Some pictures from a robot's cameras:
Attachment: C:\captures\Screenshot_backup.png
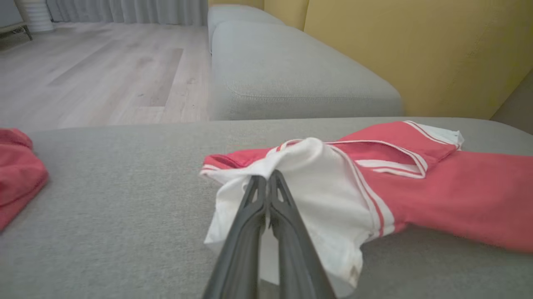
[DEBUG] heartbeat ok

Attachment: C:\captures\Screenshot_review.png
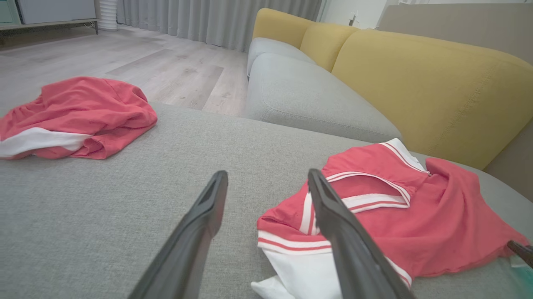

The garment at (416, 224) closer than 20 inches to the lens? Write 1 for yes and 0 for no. 1
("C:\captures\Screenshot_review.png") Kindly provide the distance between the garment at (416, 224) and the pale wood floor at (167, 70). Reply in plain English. About 78.1 inches apart.
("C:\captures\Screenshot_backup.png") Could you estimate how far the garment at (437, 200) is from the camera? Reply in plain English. The camera is 6.3 inches from the garment at (437, 200).
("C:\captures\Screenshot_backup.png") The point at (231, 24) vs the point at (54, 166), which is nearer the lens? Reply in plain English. The point at (54, 166) is nearer.
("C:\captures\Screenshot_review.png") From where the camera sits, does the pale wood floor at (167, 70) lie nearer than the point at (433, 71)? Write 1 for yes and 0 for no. 0
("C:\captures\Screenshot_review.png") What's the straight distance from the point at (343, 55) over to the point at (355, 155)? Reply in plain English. About 55.1 inches apart.
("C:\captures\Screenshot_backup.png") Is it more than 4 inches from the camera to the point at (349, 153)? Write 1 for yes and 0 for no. 1
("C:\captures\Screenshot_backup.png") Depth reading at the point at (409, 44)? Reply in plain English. Roughly 24.7 inches.
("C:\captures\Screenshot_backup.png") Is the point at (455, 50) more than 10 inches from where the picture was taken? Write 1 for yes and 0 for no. 1
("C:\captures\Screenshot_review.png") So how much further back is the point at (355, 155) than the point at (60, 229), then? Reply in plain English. Close to 6.0 inches.
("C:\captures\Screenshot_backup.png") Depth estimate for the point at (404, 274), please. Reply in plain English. Maybe 6.0 inches.
